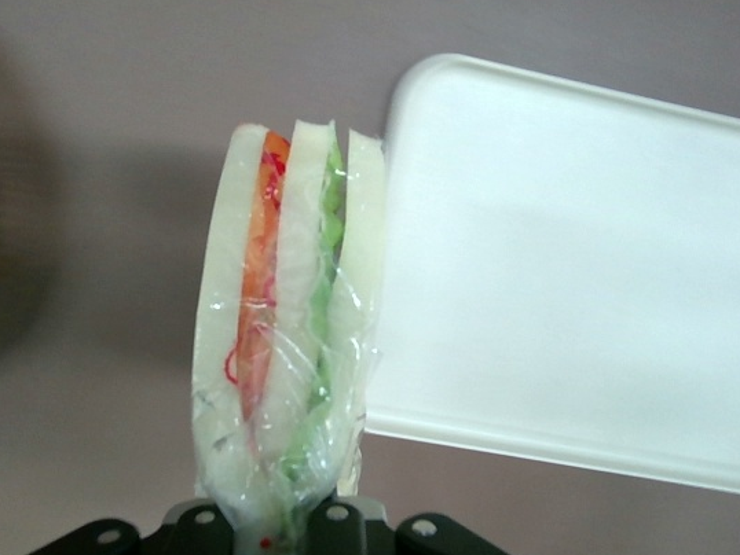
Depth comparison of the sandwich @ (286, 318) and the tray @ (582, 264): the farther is the tray.
